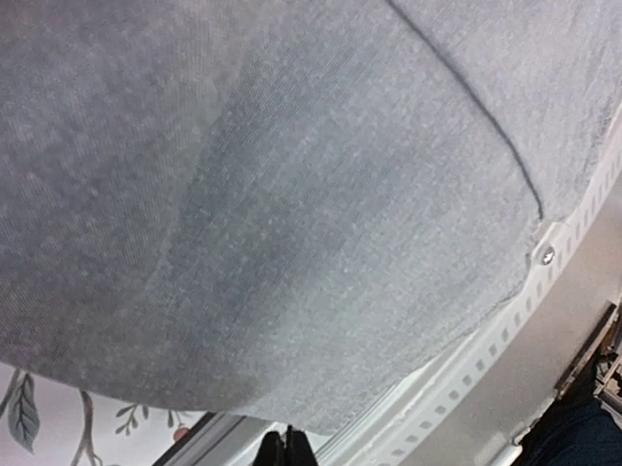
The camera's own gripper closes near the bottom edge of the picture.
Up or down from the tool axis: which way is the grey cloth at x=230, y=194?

up

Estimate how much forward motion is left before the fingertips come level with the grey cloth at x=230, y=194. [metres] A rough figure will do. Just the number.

0.01

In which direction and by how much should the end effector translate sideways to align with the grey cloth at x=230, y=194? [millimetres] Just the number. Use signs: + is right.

-11

